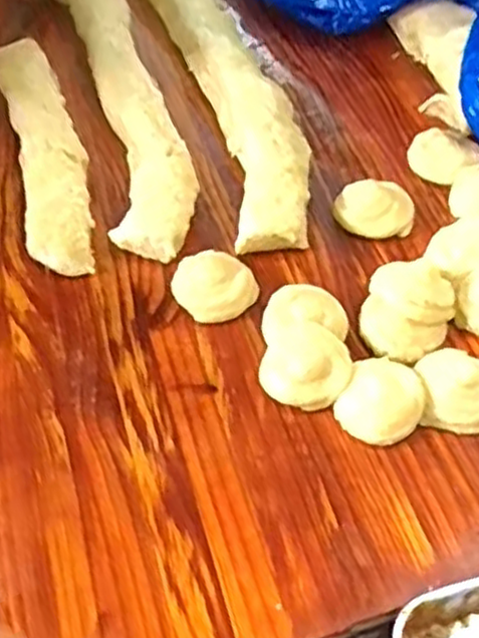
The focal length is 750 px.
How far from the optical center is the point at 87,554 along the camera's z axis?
614 millimetres

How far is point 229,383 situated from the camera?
71.0 centimetres

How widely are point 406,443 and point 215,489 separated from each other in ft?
0.565

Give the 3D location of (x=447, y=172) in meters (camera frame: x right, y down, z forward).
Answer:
(0.234, -0.166, 0.843)

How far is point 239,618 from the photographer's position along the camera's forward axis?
57.5 centimetres

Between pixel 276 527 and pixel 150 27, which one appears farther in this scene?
pixel 150 27

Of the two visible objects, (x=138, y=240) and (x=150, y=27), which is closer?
(x=138, y=240)

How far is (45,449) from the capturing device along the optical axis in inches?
26.56

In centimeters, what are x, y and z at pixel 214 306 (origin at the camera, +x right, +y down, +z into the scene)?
(-2.4, -1.2, 74.5)

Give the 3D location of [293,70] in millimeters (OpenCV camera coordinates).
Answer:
(74, -339, 1036)

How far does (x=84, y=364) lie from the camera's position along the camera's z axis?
72.8 cm

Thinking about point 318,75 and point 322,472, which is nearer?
point 322,472

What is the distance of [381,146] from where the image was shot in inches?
36.00

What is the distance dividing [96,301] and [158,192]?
5.45 inches

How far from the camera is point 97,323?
76.2cm

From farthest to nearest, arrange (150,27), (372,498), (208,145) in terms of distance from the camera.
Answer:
1. (150,27)
2. (208,145)
3. (372,498)

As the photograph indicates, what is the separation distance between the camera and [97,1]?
1.101m

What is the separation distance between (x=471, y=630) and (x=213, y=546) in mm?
215

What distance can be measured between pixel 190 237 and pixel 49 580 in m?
0.378

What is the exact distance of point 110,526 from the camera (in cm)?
63.0

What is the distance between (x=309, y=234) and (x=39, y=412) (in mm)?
340

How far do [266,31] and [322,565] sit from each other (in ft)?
2.616

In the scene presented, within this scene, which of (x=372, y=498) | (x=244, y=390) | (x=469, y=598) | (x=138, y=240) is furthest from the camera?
(x=138, y=240)
